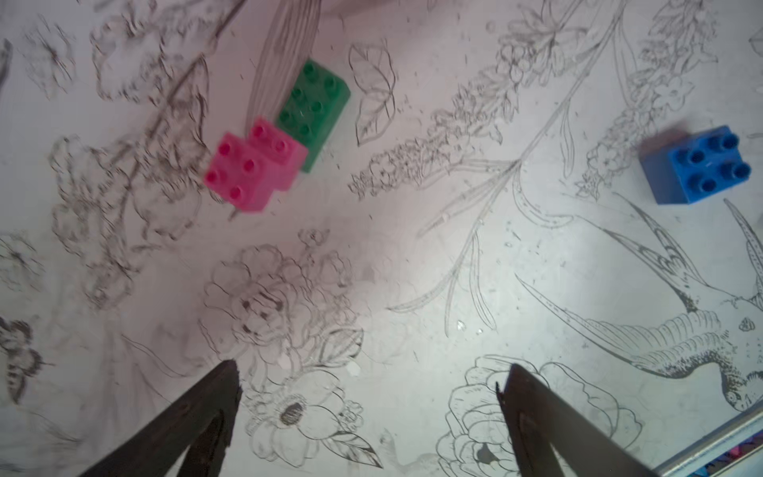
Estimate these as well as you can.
The fingertips will meet the green lego brick at [319, 96] after a gripper-frame move of 0.034 metres to the left, 0.084 metres up and 0.138 metres forward.
Only counting the approach direction, the blue brick at [676, 166] is forward of the fingertip plane by 0.093 metres.
Measured left/right from the fingertips, the blue brick at [676, 166] sits 0.179 metres to the right.
For the arm to point straight at the blue brick at [676, 166], its up/down shift in the gripper's own frame is 0.050 metres up.
